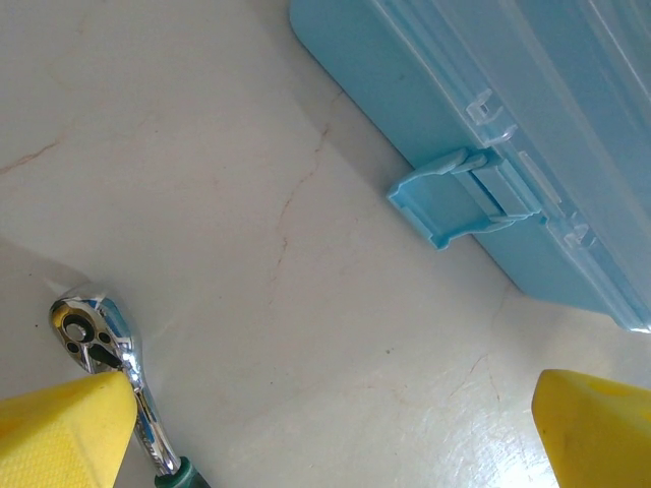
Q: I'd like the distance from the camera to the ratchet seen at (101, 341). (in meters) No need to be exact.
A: roughly 0.16 m
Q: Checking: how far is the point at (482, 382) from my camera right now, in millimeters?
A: roughly 268 mm
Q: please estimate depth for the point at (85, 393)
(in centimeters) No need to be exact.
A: roughly 8 cm
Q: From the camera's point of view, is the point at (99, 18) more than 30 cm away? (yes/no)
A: no
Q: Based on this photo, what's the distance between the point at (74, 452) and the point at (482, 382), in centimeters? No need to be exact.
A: roughly 25 cm
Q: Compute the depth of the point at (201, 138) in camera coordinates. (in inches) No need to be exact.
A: roughly 7 in
